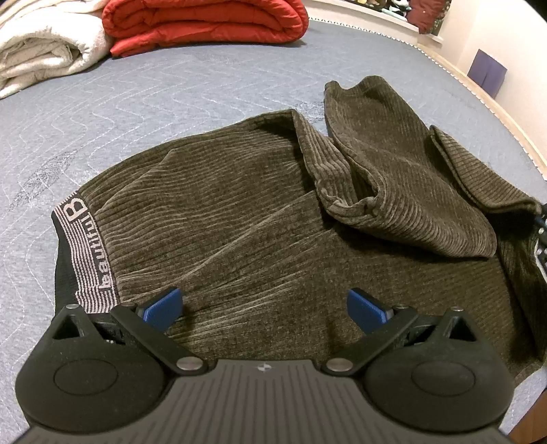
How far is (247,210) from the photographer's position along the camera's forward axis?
0.252 meters

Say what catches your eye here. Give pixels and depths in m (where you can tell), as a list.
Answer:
- cream blanket [44,51]
- bed [170,92]: 0.403 m
- striped waistband [85,252]: 0.187 m
- folded red comforter [204,24]: 0.520 m

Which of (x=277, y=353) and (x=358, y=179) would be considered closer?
(x=277, y=353)

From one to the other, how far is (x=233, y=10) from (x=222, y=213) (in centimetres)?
61.2

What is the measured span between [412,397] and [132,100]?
52.4 centimetres

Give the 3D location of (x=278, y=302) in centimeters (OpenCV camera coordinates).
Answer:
(1.0, 5.8, 19.1)

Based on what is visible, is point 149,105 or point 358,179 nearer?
point 358,179

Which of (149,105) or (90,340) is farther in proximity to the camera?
(149,105)

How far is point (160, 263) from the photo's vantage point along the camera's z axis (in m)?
0.203

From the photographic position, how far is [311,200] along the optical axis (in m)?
0.242

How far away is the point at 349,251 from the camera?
0.226 meters

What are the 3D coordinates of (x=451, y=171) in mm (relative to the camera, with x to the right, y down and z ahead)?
(270, -82, 291)

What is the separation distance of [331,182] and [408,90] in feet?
1.811

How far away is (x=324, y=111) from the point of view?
15.27 inches

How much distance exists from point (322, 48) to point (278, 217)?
71.1 cm

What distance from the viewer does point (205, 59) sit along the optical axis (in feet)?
1.667

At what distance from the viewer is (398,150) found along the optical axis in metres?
0.337

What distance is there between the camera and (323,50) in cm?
63.1
